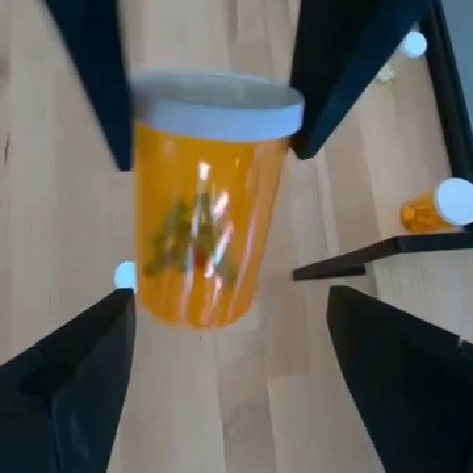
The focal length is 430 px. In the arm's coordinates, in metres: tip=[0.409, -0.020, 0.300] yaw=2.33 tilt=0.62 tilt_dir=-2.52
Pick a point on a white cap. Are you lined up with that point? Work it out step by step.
White cap: pixel (457, 197)
Going straight down, the gripper lands at: (220, 315)
Gap right in the picture ≈ 0.261 m
Gap up in the picture ≈ 0.126 m
Picture right, in the arm's axes = (cos(yaw), sin(yaw)) = (cos(2.33), sin(2.33)) = (-0.688, 0.725)
Picture up, in the arm's axes = (-sin(yaw), cos(yaw)) = (-0.725, -0.688)
Move = gap right · picture right + gap up · picture up = 0.261 · (-0.688, 0.725) + 0.126 · (-0.725, -0.688) = (-0.271, 0.103) m
Target = tip + move = (0.409, -0.020) + (-0.271, 0.103) = (0.138, 0.083) m
Distance to move = √((-0.271)² + 0.103²) = 0.290 m
Lined up (within 0.02 m)? 0.290 ≥ 0.02, so no
